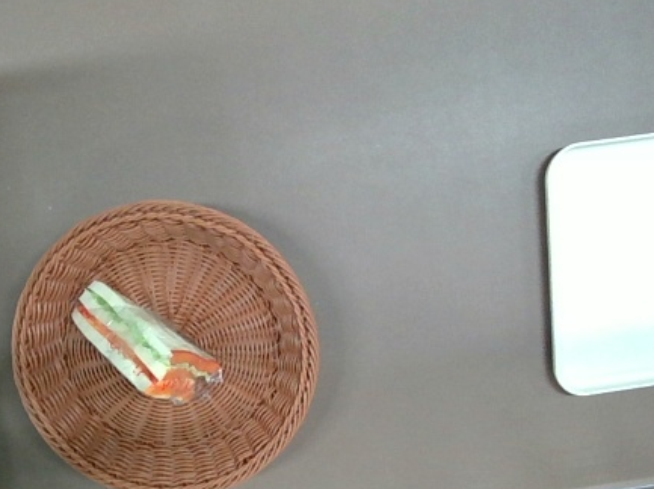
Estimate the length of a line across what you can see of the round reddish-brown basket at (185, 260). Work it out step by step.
True size ≈ 29.0 cm
Edges: (12, 349), (317, 349)
Size in the image = 317 - 12 = 305 px
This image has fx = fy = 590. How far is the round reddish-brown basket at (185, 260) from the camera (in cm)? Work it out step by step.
Depth = focal length * true size / size in the image = 590 * 29.0 / 305 = 56.1 cm
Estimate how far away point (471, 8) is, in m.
0.563
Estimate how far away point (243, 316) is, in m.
0.596
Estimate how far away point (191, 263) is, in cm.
58.4
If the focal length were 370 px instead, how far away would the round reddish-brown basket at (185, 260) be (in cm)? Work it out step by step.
Depth = focal length * true size / size in the image = 370 * 29.0 / 305 = 35.2 cm
